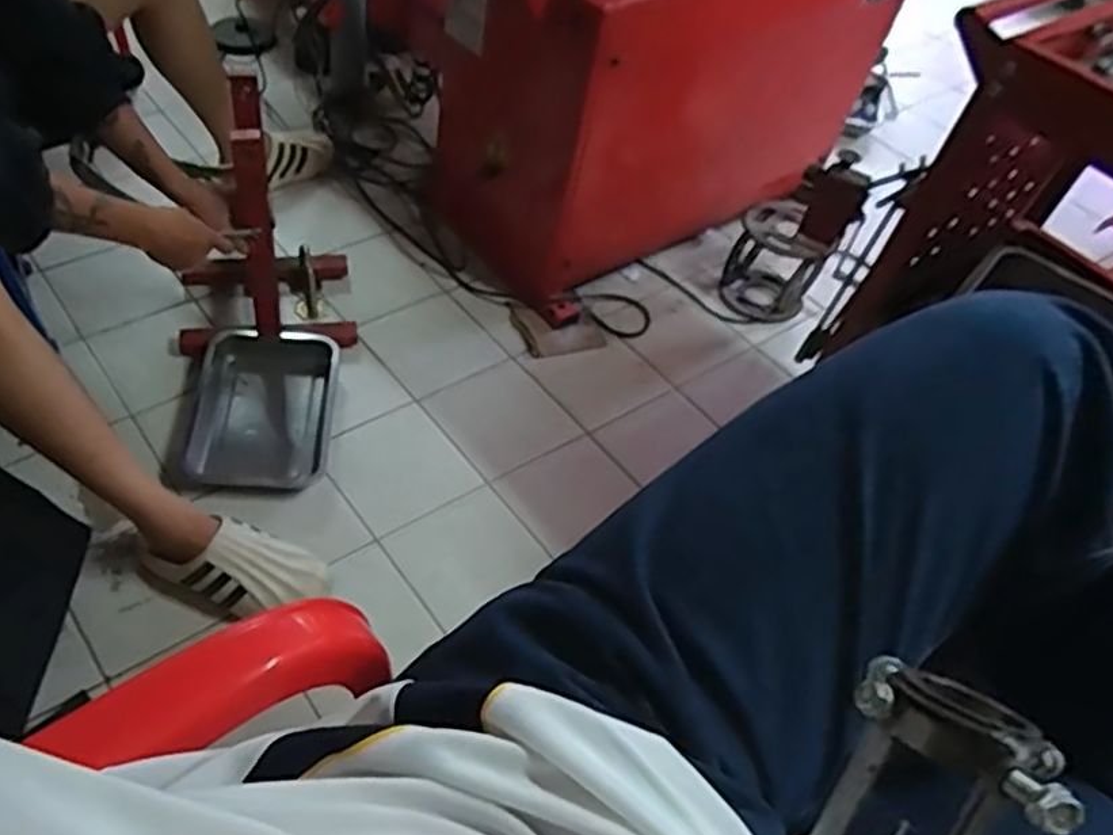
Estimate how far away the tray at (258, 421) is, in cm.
132.8
